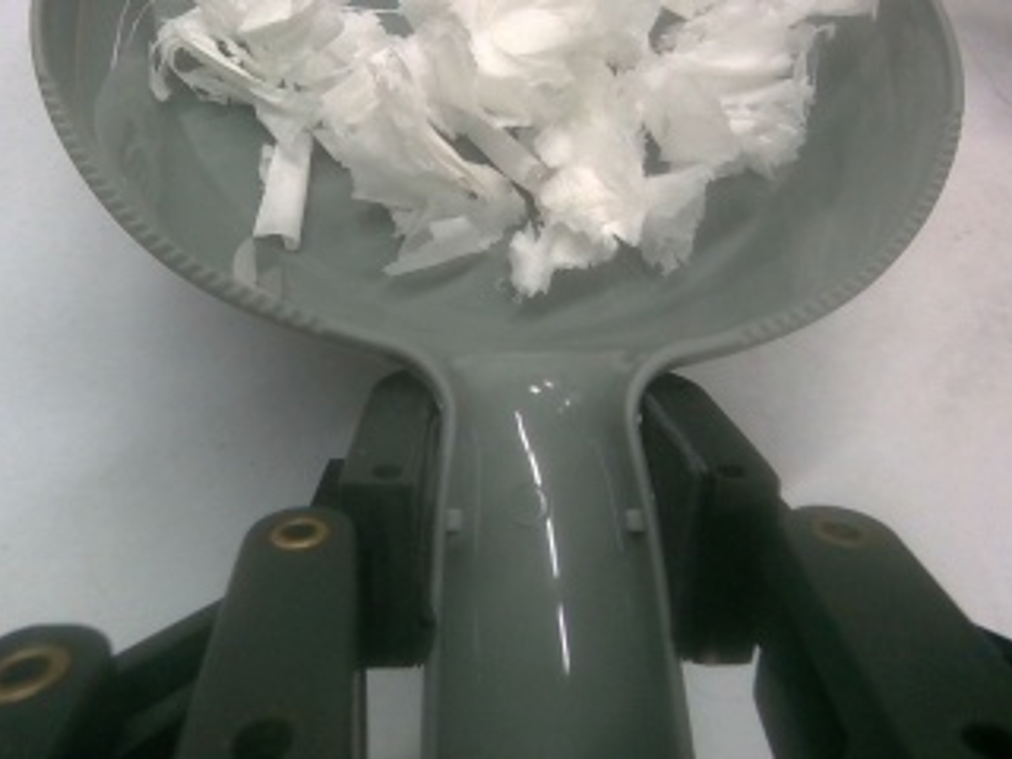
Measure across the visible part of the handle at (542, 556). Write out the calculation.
True size ≈ 2.7 cm
Edges: (441, 556), (659, 556)
Size in the image = 659 − 441 = 218 px
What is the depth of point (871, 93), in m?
0.142
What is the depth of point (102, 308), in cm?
16.8
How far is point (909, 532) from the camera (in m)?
0.170
